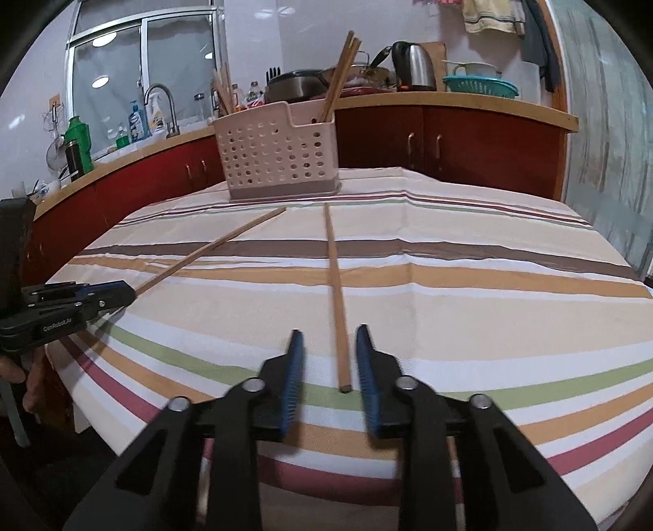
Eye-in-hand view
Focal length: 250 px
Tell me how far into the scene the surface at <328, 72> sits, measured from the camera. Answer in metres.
Somewhere near 0.821 metres.
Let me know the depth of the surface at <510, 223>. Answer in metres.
0.231 metres or so.
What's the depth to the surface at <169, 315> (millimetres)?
The surface at <169, 315> sits about 164 millimetres away.
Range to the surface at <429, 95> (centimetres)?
Looks like 48.1 centimetres.
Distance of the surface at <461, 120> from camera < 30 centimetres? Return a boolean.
False
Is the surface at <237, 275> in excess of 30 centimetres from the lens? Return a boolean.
False
